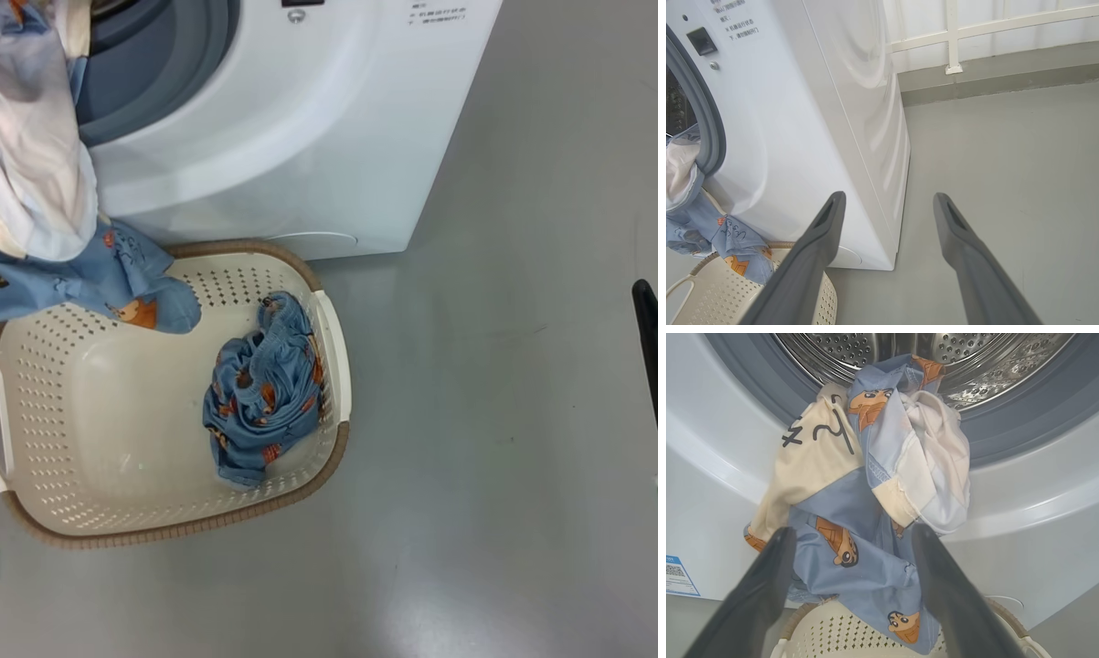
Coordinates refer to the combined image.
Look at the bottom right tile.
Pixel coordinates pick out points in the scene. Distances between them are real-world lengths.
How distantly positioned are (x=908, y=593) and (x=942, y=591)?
0.210 metres

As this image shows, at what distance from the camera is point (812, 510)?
21.3 centimetres

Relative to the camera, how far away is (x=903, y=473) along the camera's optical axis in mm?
203

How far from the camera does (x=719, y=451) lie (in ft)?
0.748

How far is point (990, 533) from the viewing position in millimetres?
297

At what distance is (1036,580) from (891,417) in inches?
11.21

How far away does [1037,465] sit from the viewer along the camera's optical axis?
25.5 centimetres

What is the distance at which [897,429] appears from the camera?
0.691 feet

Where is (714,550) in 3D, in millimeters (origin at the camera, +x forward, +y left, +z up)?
(312, 185, -62)

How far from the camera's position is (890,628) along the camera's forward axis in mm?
309

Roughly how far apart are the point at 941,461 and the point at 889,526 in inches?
2.59

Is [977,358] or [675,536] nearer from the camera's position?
[675,536]

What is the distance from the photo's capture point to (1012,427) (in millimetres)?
232

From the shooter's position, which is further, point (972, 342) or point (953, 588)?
point (972, 342)

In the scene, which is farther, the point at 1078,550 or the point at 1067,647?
the point at 1067,647

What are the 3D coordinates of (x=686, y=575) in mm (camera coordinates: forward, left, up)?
(353, 247, -101)

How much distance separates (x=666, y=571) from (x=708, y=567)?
6.1cm

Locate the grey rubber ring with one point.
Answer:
[719,351]
